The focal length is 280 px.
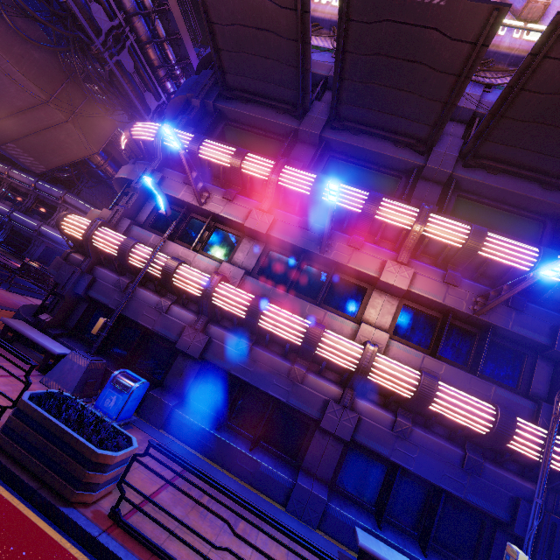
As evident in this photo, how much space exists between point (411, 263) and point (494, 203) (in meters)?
4.14

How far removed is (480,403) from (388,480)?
3257 millimetres

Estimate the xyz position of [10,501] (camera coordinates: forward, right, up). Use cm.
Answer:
(421, -406, -333)

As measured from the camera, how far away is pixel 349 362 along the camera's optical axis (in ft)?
25.1

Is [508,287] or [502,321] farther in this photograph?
[502,321]

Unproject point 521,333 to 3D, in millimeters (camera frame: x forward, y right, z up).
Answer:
(8102, 7000, -1557)

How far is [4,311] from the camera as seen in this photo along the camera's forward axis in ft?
38.5

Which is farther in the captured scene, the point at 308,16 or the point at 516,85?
the point at 308,16

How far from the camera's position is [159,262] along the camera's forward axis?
9109 millimetres

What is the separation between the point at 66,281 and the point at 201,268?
484 centimetres

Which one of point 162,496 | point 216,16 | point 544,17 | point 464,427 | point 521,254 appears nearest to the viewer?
point 162,496

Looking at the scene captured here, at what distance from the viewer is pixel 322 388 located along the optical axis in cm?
822

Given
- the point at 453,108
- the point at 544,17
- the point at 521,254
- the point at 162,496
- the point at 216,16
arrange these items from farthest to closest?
the point at 544,17 > the point at 216,16 > the point at 453,108 > the point at 521,254 > the point at 162,496

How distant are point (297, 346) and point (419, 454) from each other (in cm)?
425

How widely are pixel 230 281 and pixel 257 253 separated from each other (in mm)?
1556

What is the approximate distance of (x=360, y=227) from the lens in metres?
9.54

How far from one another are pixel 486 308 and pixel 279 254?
664 cm

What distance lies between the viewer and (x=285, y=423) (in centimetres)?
870

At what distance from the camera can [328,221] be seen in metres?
8.09

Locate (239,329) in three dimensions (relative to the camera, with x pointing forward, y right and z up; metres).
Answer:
(9.19, -1.34, -1.62)

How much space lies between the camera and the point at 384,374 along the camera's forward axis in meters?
7.39

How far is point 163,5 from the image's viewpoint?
1672 centimetres

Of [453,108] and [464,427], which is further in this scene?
[453,108]
